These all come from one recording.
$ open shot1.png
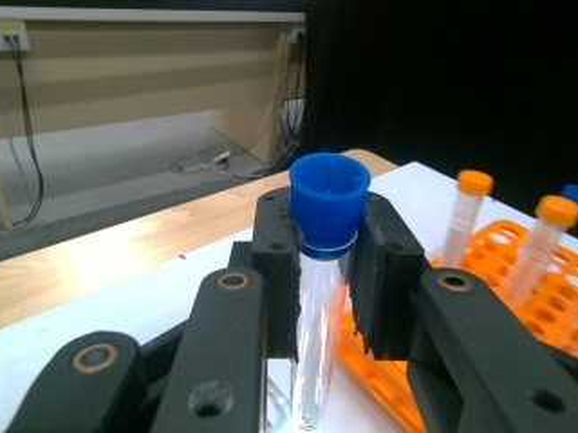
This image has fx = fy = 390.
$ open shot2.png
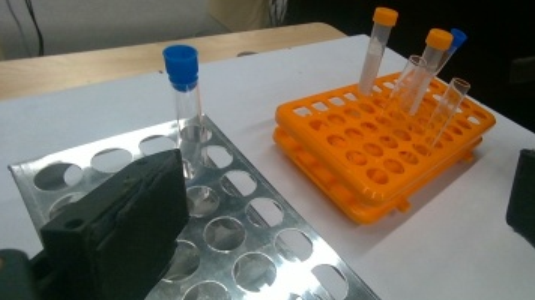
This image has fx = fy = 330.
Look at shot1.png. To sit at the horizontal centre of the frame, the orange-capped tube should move left.
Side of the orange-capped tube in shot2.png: right.
